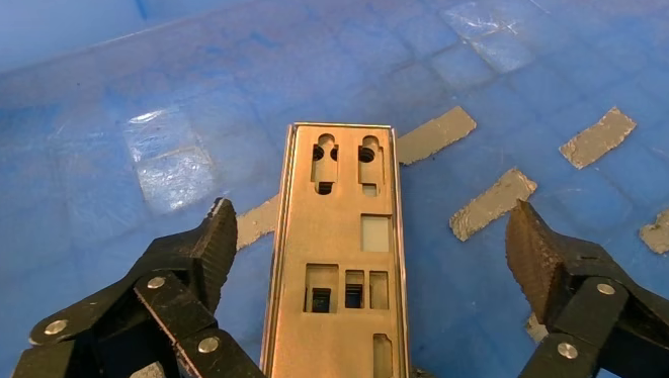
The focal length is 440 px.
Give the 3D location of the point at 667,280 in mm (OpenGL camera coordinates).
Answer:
(128, -35, -163)

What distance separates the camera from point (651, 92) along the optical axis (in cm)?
21.7

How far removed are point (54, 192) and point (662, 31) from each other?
32.4 cm

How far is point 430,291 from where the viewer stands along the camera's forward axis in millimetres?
164

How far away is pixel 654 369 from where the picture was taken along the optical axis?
0.314 ft

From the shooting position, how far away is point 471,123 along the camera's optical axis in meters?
0.21

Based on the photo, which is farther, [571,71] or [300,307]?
[571,71]

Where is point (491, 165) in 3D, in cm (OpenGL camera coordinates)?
(7.0, 1.1, -19.5)

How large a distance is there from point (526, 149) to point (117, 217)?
0.595 ft

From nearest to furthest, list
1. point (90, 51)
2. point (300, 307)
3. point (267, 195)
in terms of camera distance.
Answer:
point (300, 307)
point (267, 195)
point (90, 51)

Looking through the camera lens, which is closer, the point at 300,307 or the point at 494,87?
the point at 300,307

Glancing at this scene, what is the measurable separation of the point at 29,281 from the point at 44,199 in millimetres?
38

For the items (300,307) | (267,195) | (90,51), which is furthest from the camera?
(90,51)

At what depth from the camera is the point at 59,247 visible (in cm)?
17.9

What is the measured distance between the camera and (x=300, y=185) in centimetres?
17.0

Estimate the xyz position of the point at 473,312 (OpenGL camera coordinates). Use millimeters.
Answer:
(51, -45, -159)

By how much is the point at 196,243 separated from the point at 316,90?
11.8 centimetres

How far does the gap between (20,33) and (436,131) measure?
0.700 ft

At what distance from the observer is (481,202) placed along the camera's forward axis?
184 millimetres

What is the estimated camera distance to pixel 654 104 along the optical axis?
0.21 m

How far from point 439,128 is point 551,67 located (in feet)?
0.25

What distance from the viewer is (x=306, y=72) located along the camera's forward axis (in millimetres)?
229

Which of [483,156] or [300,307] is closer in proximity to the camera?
[300,307]
